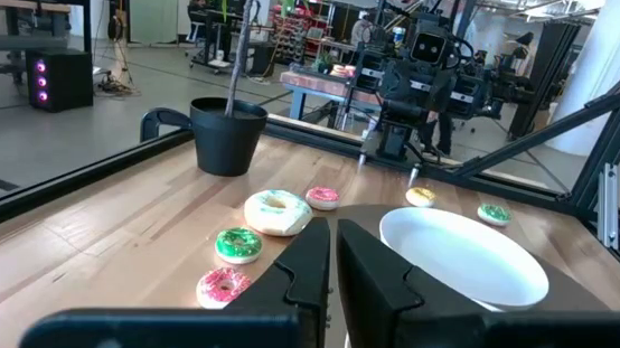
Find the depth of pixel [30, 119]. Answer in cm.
~267.4 cm

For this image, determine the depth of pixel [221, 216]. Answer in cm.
~45.2 cm

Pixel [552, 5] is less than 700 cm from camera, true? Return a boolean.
true

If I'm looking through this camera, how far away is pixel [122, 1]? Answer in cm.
~381.4 cm

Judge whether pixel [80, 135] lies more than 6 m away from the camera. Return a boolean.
false

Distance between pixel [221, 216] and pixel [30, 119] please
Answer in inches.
~118.8 in

